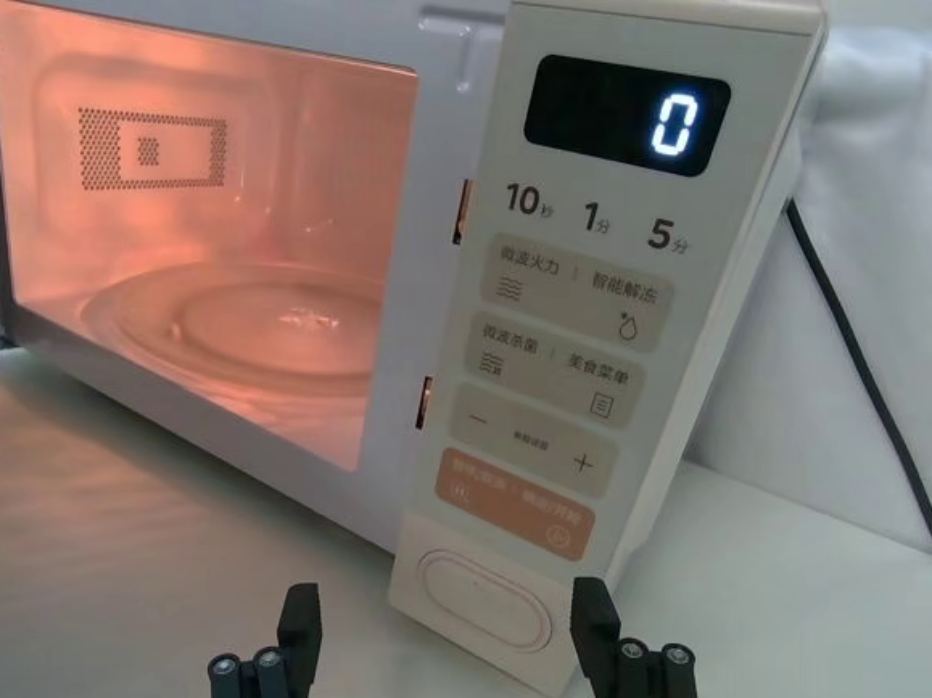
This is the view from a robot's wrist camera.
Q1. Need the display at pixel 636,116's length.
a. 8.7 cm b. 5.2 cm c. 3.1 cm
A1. b

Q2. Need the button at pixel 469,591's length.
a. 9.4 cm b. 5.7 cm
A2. b

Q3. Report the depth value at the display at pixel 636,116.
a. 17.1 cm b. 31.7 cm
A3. a

